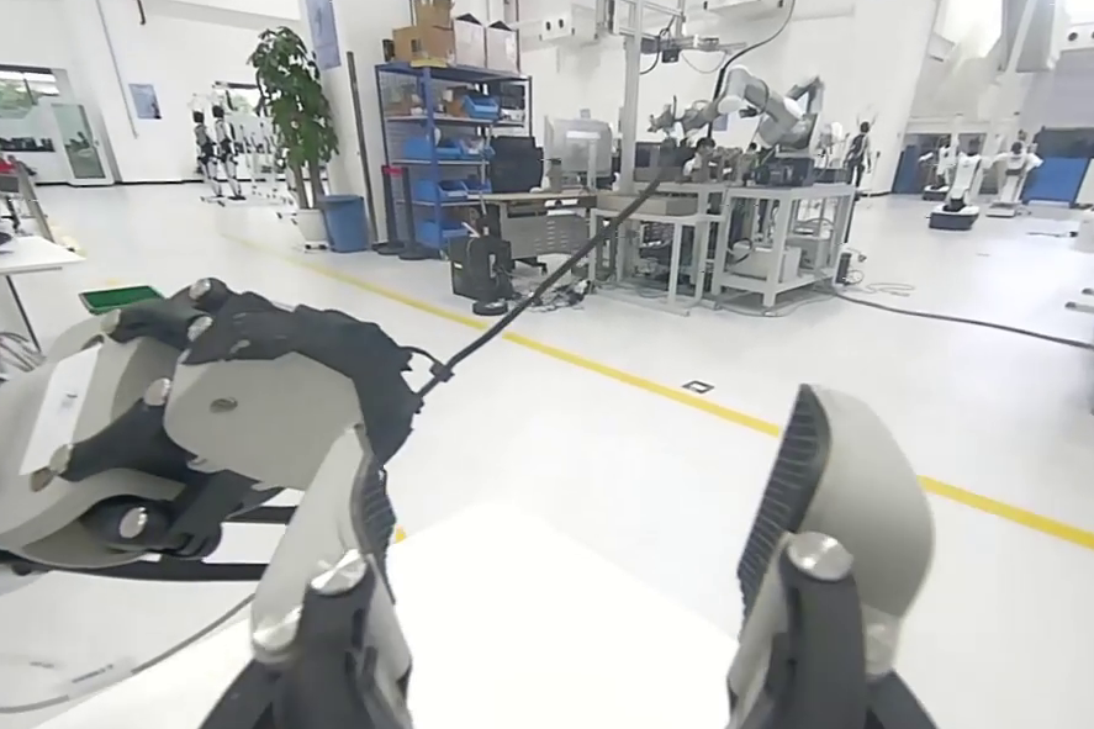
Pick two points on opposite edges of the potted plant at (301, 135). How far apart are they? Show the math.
Actual size: about 50.3 cm
Endpoints: (276, 144), (333, 125)
Apparent size = sqrt((333 - 276)^2 + (144 - 125)^2) = 60 px
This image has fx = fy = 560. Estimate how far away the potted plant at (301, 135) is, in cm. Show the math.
Distance from the camera = focal length * actual size / apparent size = 560 * 50.3 / 60 = 469.5 cm
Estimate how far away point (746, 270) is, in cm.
395.7
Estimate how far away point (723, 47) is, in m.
4.12
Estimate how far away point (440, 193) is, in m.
4.62
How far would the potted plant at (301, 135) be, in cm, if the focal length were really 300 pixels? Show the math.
Distance from the camera = focal length * actual size / apparent size = 300 * 50.3 / 60 = 251.5 cm
